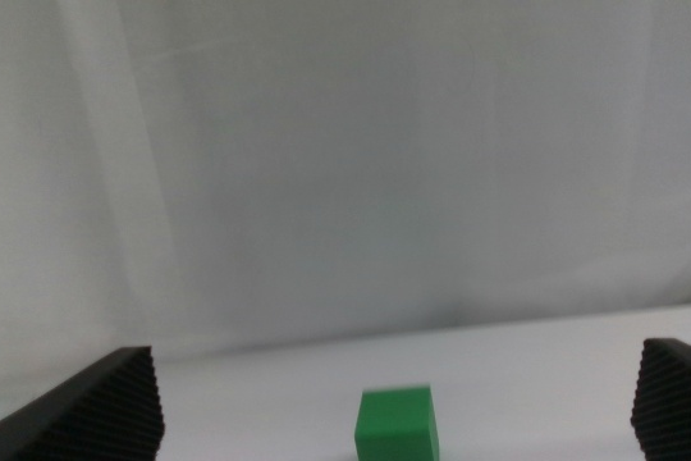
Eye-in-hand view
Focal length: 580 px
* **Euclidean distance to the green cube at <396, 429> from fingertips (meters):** 0.268
